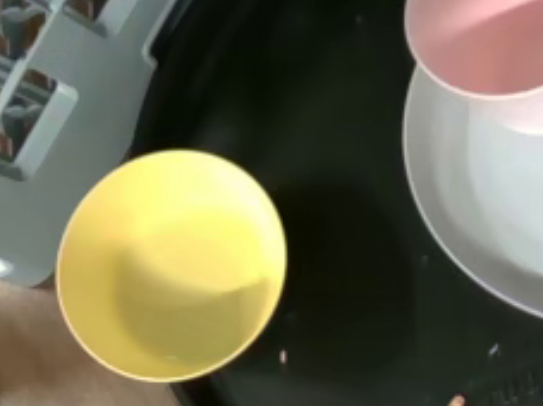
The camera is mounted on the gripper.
- Give the 3D distance separating the surface at x=116, y=354 and the surface at x=505, y=366.
- 18.5 cm.
- Give the 3D distance separating the yellow bowl seen at x=168, y=266 and the surface at x=135, y=259.
- 1.9 cm.
- Give the 3D distance separating the surface at x=180, y=240 and the surface at x=242, y=325.
- 6.2 cm.
